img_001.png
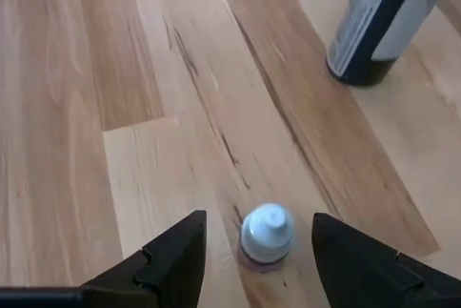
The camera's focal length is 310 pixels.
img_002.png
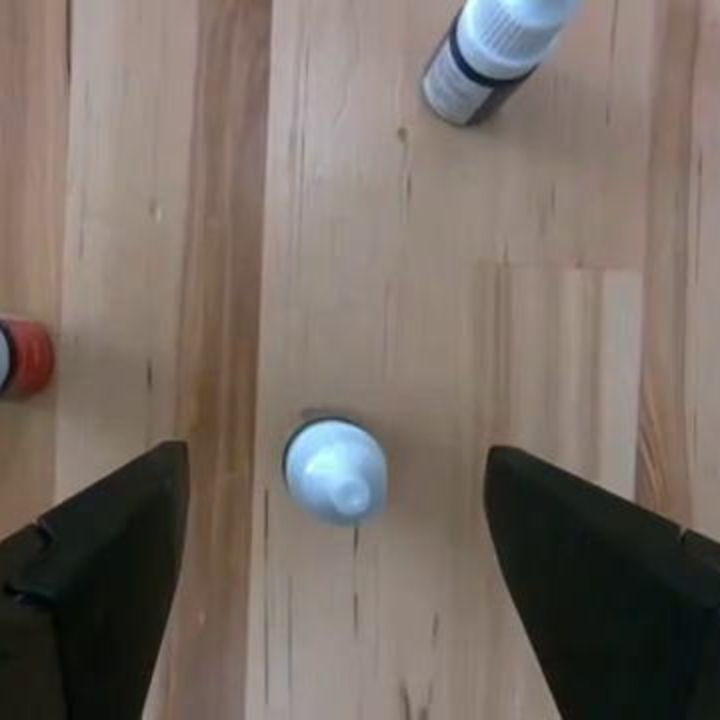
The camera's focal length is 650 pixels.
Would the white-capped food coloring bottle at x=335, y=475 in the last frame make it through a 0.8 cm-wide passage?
No.
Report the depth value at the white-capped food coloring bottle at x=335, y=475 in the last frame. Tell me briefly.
Around 10.3 cm.
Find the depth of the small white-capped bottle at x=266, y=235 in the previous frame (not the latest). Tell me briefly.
Close to 8.7 cm.
